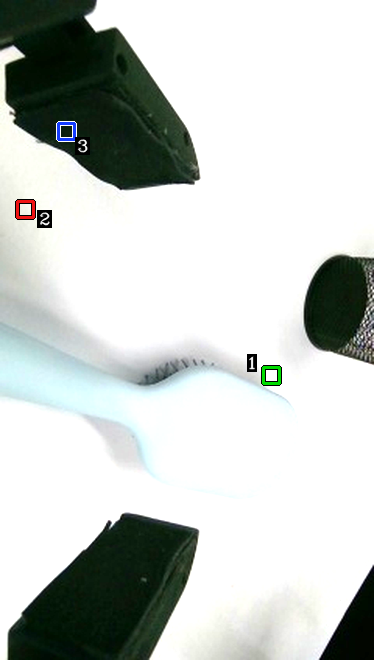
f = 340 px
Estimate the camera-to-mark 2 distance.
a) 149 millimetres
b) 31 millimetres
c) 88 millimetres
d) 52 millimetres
a
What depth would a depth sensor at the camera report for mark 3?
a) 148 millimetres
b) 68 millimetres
b
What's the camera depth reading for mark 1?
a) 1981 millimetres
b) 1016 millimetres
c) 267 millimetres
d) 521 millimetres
c
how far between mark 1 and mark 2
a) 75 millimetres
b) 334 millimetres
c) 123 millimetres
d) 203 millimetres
d
